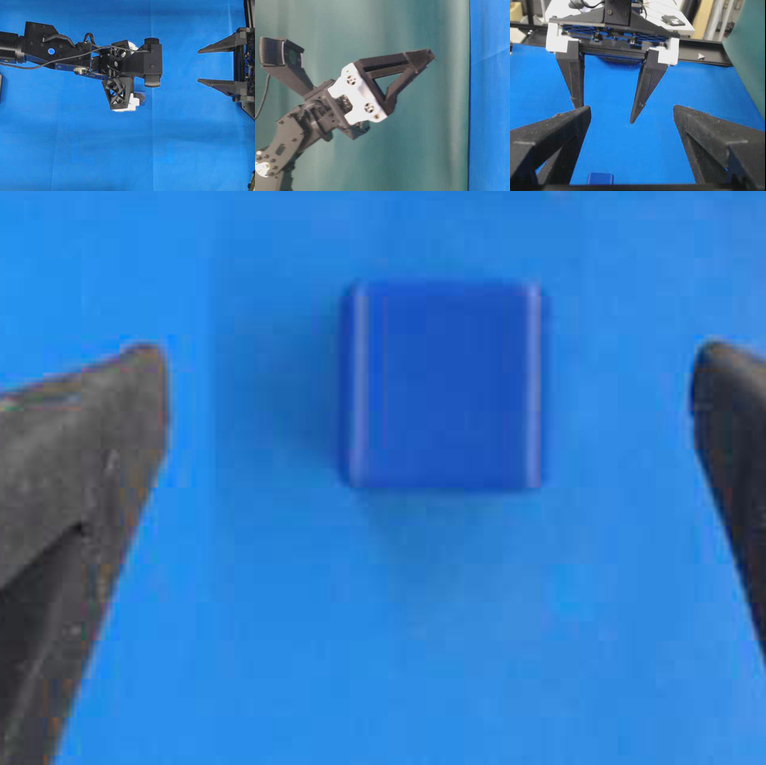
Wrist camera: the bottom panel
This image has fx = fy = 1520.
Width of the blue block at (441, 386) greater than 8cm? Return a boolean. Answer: False
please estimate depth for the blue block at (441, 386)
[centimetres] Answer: 29.7cm.
